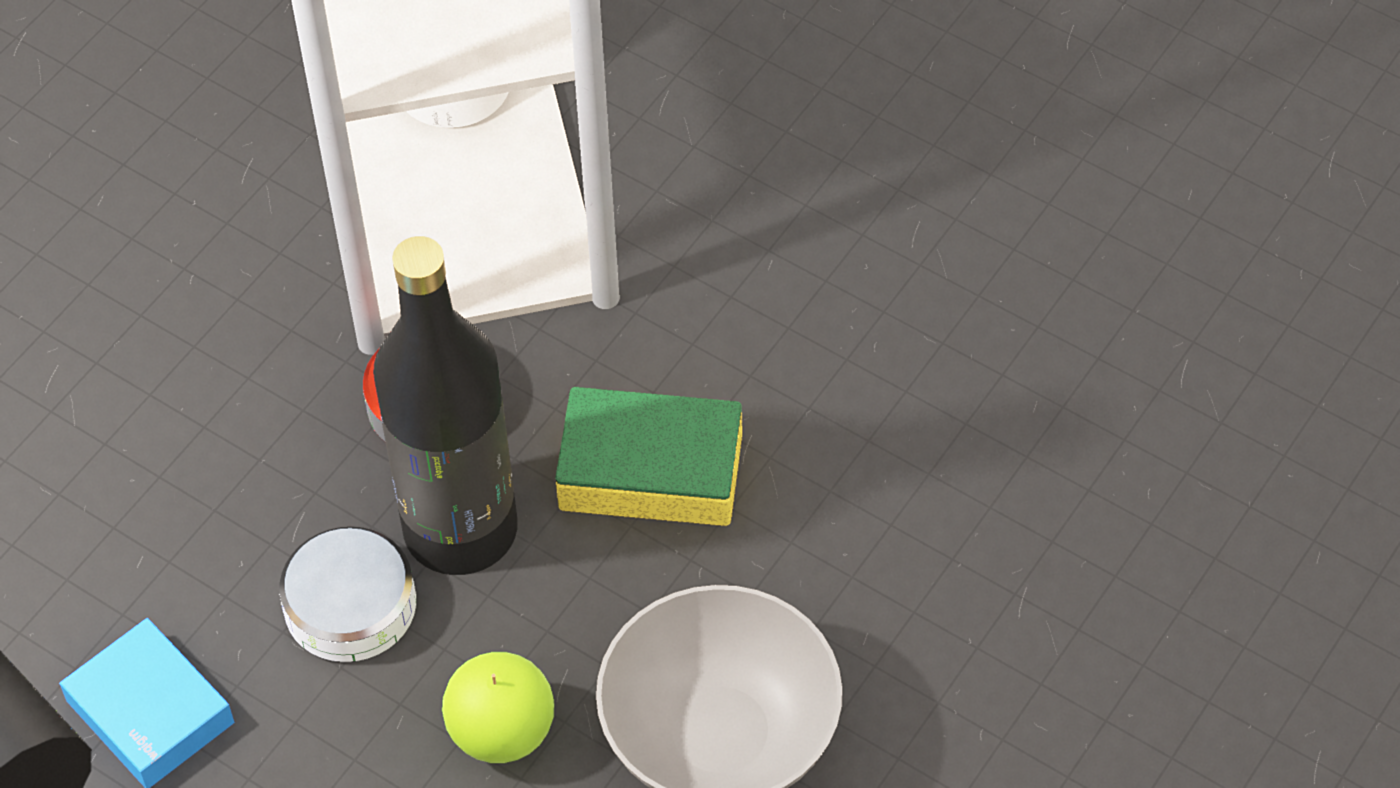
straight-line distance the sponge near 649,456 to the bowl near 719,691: 0.16 metres
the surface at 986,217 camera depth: 2.18 metres
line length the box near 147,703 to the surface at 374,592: 0.16 metres
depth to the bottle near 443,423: 1.87 metres
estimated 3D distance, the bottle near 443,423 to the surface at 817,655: 0.28 metres
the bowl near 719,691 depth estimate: 1.97 metres
